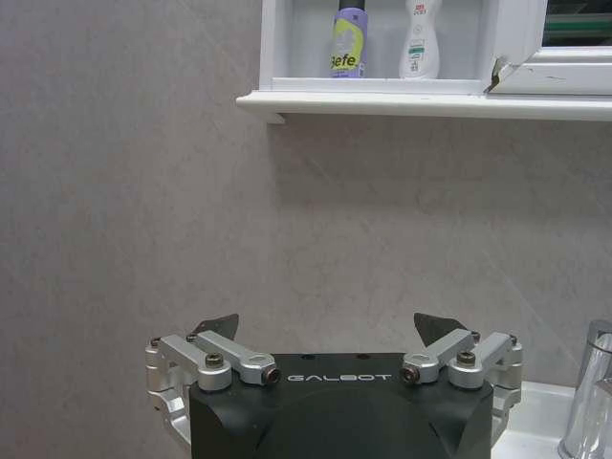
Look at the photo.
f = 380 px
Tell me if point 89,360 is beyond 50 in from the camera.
No.
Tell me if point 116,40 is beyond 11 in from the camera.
Yes.
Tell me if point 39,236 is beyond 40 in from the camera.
No.
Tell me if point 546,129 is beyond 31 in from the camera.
No.
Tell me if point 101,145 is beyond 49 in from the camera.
No.
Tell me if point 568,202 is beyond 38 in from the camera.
No.
